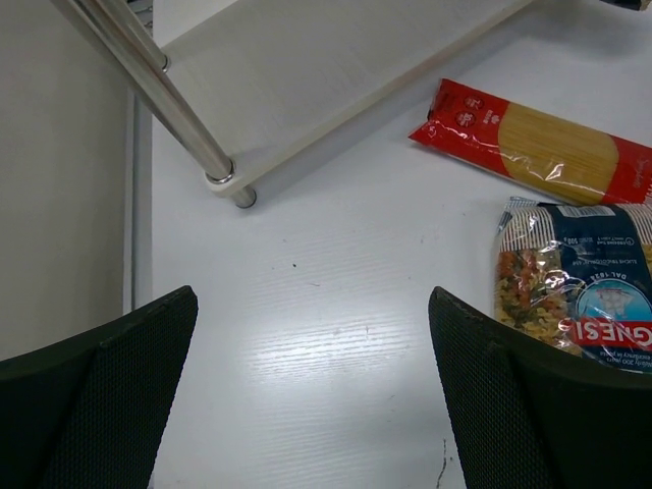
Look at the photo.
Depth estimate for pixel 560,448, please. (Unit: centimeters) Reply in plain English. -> Depth: 6.4 cm.
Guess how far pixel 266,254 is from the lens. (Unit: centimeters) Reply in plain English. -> Pixel 266,254 sits about 42.3 cm away.
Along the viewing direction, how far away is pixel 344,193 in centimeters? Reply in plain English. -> I'd say 43.1 cm.
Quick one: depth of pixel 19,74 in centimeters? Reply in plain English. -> Roughly 38.1 cm.
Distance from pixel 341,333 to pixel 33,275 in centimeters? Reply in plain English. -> They're about 28.3 cm apart.
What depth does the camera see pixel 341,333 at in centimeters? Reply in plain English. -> Around 38.6 cm.
